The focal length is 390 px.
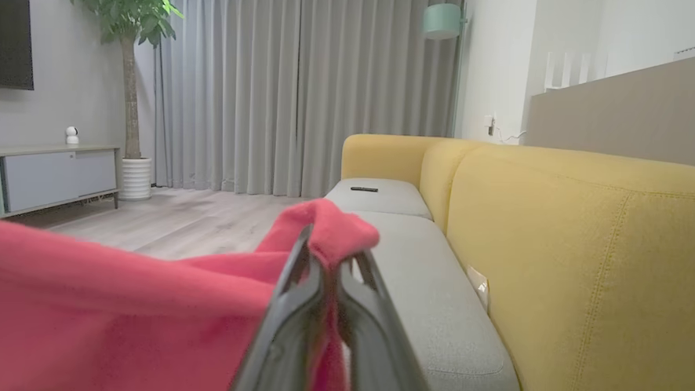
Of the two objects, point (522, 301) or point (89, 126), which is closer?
point (522, 301)

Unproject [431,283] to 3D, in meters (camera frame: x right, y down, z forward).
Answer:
(0.194, 0.208, 0.913)

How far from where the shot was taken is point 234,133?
3.916 m

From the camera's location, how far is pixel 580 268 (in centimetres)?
55.1

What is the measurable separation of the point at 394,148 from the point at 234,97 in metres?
1.894

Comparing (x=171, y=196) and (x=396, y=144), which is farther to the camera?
(x=171, y=196)

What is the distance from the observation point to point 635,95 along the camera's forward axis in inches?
38.09

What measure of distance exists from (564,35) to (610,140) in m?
0.853

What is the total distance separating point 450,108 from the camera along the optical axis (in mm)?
3691

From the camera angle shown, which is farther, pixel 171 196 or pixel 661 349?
pixel 171 196

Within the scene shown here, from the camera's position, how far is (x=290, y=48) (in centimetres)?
374.9

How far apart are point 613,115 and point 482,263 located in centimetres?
53.5

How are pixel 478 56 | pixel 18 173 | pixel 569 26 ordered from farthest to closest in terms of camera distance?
pixel 478 56
pixel 18 173
pixel 569 26

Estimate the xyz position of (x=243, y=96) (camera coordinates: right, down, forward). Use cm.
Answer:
(-105.3, -99.8, 385.7)

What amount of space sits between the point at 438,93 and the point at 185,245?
8.668 feet

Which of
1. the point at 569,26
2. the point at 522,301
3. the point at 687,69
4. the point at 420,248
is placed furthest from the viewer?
the point at 569,26

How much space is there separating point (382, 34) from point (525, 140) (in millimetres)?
2327

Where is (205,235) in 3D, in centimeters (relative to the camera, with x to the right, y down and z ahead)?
(-90.6, 25.4, 241.1)

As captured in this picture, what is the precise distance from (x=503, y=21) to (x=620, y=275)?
205.5 centimetres

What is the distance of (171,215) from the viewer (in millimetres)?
2859

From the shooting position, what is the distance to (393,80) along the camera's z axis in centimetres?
370.0

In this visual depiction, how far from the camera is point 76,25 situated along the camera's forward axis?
2.819m

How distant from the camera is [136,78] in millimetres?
3485
